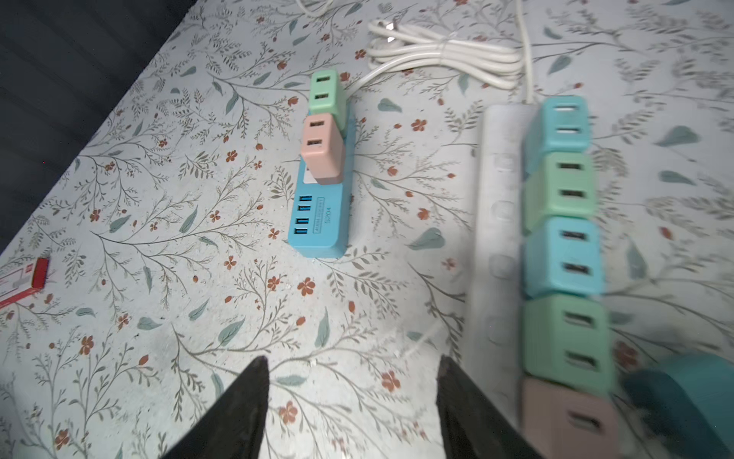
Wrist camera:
1. To put the mint-green charger at (325,94) on the opposite side of the long white power strip at (496,218) in the camera's view, should it be moved right or left?
right
2. If one arm comes in from the left edge of the photo and another from the right, which arm is farther from the long white power strip at (496,218), right or left?
left
3. Scanning the image like a line of English text, which would you come to first, the pink plug at (568,417) or the mint-green charger at (325,94)?
the mint-green charger
4. Which of the pink plug at (568,417) or the mint-green charger at (325,94) leaves more empty space between itself and the top of the image?
the pink plug
